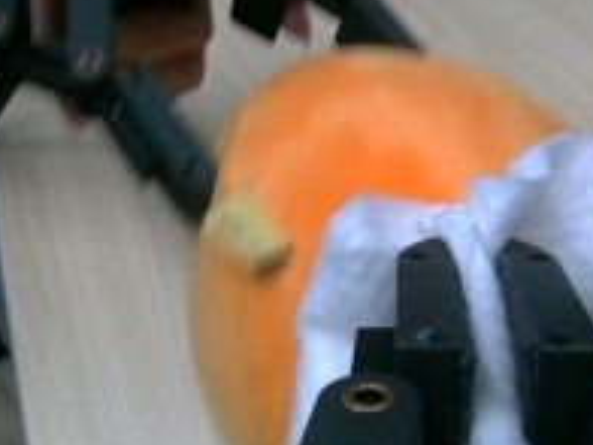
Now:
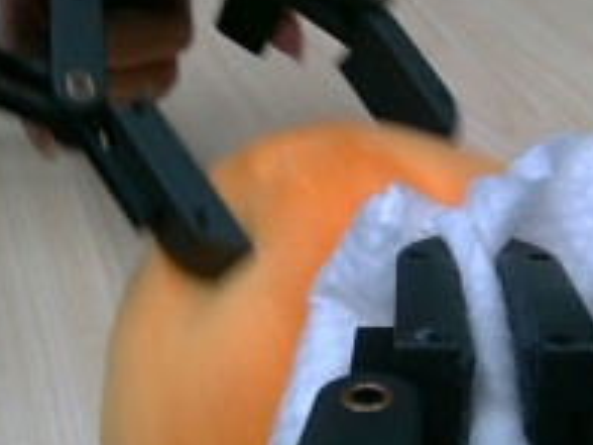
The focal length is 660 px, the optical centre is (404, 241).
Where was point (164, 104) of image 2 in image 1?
[187, 99]
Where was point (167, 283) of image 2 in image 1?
[175, 224]
